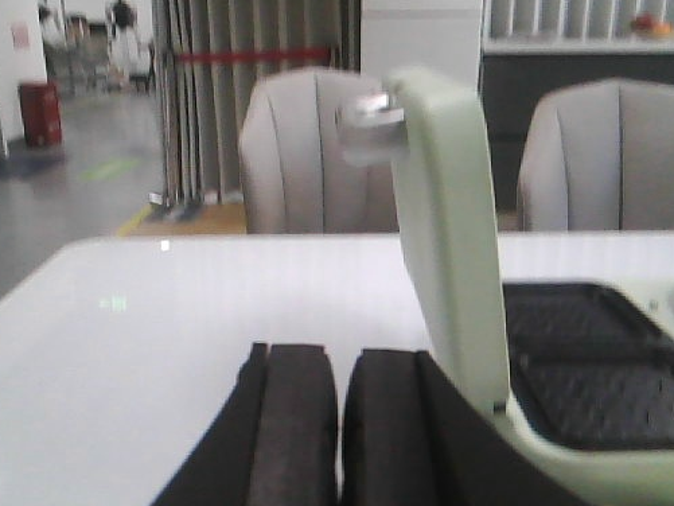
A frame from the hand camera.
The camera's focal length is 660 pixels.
If you stretched a string from point <532, 479> straight to point <413, 439>, how long would it be? A rough figure will do. Reply in plain English.
Just about 2 cm.

Find the distance between point <61, 296> and the camera. A rough figure will do. Reply in plain English.
Approximately 73 cm.

How far from point <670, 482> is point <271, 329>? A rough figure will do. Reply in plain English.
Estimated: 38 cm.

is the camera less than 10 cm away from point <532, 479>
yes

Where along the depth axis is point <276, 268>, counting from the camera? A rough figure will do. Reply in plain English.
Maybe 80 cm.

Determine the distance from point <276, 268> to point <324, 176>. A rough figure will do. Reply in plain English.
roughly 102 cm

